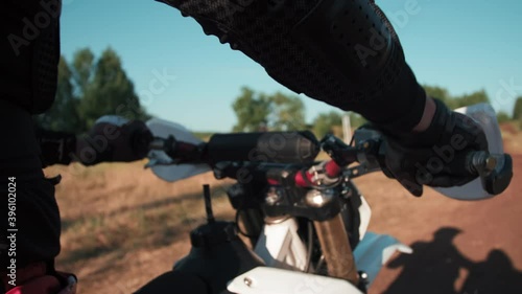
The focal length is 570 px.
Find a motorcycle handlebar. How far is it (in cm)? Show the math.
Pixel: (310, 148)
Endpoints: (150, 144), (511, 170)
Apparent span = sqrt((511 - 150)**2 + (170 - 144)**2) = 362 px
Actual span ~ 64.8 cm
Depth = focal length * actual span / apparent span = 570 * 64.8 / 362 = 102.0 cm
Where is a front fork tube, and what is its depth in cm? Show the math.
Pixel: (336, 249)
Endpoints: (326, 220), (353, 284)
Apparent span = sqrt((353 - 326)**2 + (284 - 220)**2) = 69 px
Actual span ~ 12.7 cm
Depth = focal length * actual span / apparent span = 570 * 12.7 / 69 = 104.9 cm
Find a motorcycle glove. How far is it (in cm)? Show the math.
Pixel: (434, 152)
Endpoints: (385, 174), (482, 130)
Apparent span = sqrt((482 - 385)**2 + (174 - 130)**2) = 107 px
Actual span ~ 15.3 cm
Depth = focal length * actual span / apparent span = 570 * 15.3 / 107 = 81.5 cm
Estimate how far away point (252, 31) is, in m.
0.648
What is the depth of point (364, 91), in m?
0.708
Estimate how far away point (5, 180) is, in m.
0.695
